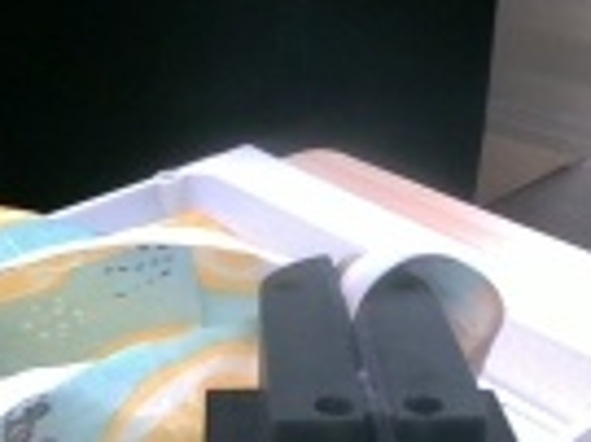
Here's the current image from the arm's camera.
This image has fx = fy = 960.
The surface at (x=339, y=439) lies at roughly 81 mm from the camera.
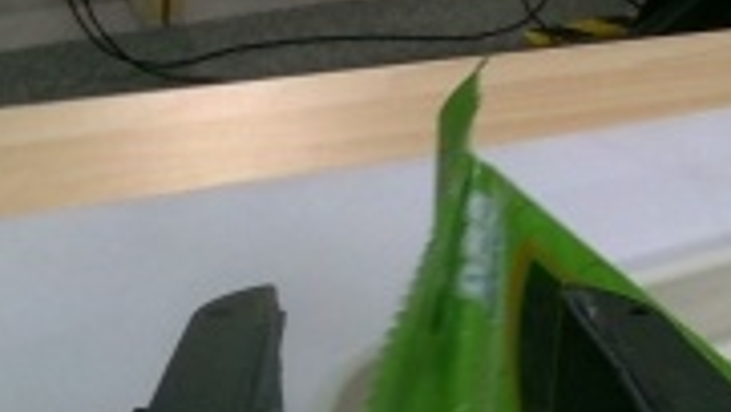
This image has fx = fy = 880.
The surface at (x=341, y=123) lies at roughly 337 mm from the camera.
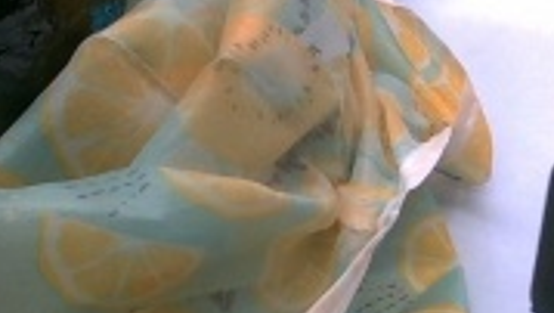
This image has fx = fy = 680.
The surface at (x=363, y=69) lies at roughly 192 mm from the camera.
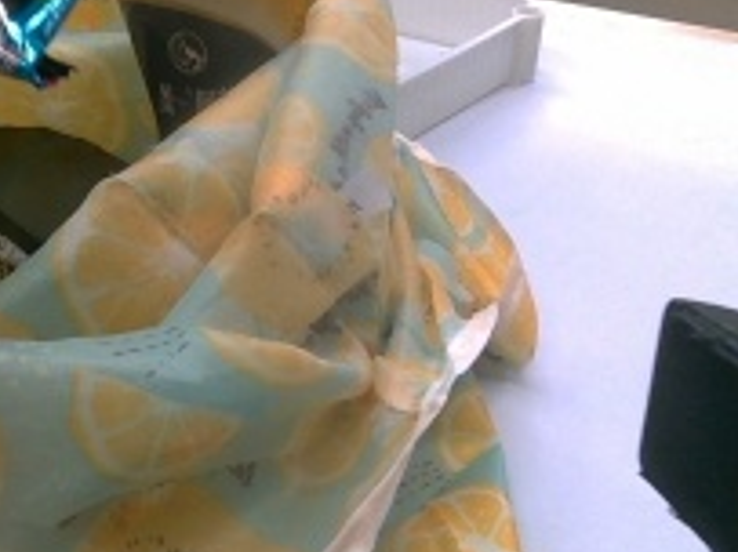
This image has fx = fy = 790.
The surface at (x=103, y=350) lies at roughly 132 mm from the camera.
